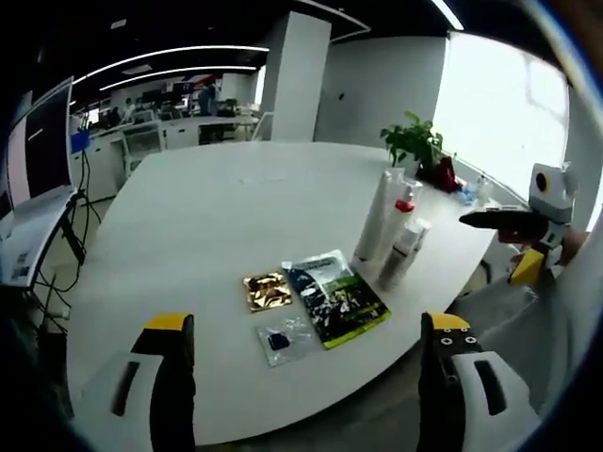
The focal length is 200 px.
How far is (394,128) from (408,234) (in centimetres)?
91.8

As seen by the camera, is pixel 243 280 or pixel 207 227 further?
pixel 207 227

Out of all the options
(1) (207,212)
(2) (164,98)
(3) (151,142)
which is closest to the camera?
(1) (207,212)

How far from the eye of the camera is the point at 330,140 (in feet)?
11.31

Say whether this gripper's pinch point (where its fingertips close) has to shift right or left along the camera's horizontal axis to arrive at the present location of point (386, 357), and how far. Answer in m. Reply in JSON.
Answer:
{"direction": "right", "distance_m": 0.109}

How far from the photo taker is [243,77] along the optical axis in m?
3.85

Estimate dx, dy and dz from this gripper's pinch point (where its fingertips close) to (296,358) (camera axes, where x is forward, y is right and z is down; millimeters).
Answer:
(76, -9, 107)

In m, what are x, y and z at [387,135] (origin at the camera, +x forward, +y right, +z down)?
(0.987, 0.467, -0.518)

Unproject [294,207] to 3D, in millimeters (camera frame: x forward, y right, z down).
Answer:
(488, -28, -45)

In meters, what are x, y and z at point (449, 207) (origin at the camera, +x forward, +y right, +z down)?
(0.690, 0.616, -0.078)

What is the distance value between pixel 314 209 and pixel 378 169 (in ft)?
2.03

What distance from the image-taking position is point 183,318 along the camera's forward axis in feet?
0.29

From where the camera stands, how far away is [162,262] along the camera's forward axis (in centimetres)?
28.1

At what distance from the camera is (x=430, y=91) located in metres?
1.74

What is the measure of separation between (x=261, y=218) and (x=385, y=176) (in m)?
0.28

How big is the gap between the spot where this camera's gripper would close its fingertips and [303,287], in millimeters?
170

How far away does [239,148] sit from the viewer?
3.028ft

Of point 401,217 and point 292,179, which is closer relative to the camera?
point 401,217

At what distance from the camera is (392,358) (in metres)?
0.20

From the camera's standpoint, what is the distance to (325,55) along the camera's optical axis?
2.23 metres

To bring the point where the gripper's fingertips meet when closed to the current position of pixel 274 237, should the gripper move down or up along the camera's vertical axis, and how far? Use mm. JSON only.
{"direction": "up", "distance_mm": 28}

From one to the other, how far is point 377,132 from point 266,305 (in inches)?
119.38

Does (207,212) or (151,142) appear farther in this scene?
(151,142)

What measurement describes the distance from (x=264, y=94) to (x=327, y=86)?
1.30m

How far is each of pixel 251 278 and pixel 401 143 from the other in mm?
990

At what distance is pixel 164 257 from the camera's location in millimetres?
290

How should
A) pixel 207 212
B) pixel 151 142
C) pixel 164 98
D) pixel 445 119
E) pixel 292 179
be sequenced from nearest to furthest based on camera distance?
pixel 207 212, pixel 292 179, pixel 151 142, pixel 445 119, pixel 164 98
